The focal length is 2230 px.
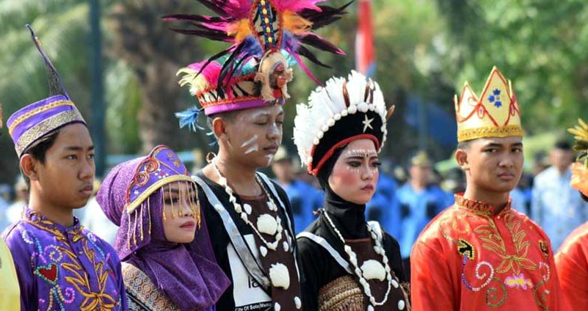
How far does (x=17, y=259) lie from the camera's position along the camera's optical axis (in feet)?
30.7

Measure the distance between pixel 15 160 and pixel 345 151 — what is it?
141ft

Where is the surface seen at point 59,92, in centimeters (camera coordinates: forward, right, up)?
(1015, -107, 29)

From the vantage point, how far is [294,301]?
36.4 feet

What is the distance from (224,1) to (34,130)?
180 centimetres

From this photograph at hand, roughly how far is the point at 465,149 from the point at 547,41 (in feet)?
121

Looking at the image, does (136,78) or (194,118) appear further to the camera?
(136,78)

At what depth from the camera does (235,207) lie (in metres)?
11.1

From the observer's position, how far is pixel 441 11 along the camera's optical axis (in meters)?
44.8

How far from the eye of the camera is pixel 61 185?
9764 millimetres

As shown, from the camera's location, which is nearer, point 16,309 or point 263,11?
point 16,309

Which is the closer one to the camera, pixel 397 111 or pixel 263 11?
pixel 263 11

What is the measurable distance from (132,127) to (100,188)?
143ft

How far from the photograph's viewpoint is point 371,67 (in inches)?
1617

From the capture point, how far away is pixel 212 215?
11039 millimetres

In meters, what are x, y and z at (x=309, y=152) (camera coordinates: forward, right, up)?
(12.23, 0.08, 0.02)

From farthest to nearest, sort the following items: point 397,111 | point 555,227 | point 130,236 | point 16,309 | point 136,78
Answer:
point 397,111, point 136,78, point 555,227, point 130,236, point 16,309

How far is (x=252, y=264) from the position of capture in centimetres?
1102

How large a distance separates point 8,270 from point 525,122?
190 ft

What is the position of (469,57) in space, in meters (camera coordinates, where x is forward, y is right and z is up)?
(47.32, 3.72, 2.08)

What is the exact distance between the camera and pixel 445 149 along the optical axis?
7932 cm

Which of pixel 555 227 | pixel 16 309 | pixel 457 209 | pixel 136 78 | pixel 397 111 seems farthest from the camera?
pixel 397 111

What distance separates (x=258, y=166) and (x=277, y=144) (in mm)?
167
